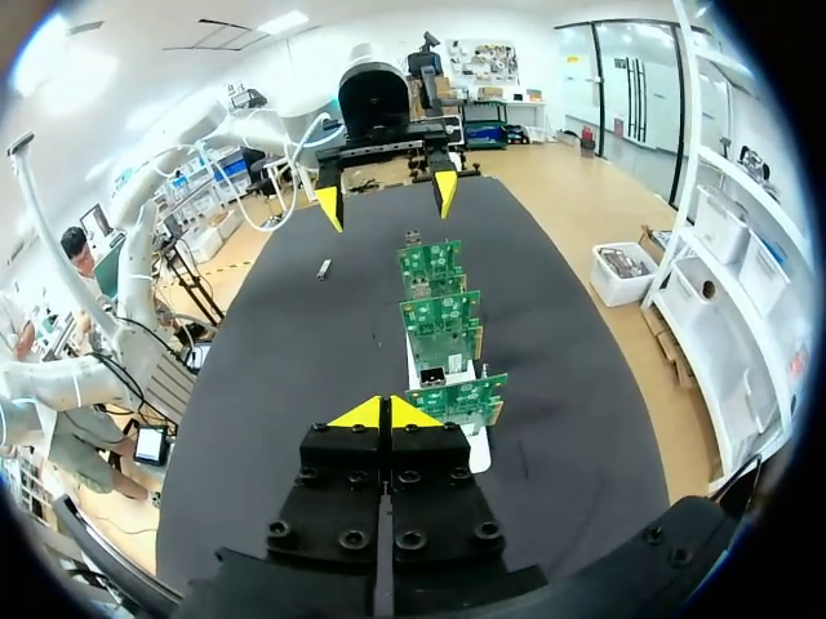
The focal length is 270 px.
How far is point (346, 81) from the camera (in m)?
0.184
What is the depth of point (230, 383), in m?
0.368
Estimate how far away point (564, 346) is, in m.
0.304
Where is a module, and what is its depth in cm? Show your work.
Pixel: (431, 274)
Opposite edges: (401, 274), (459, 266)
Span in pixels = √((459 − 401)² + (274 − 266)²) = 59 px
Actual span ≈ 6.1 cm
Depth = focal length × actual span / span in pixels = 270 × 6.1 / 59 = 27.9 cm
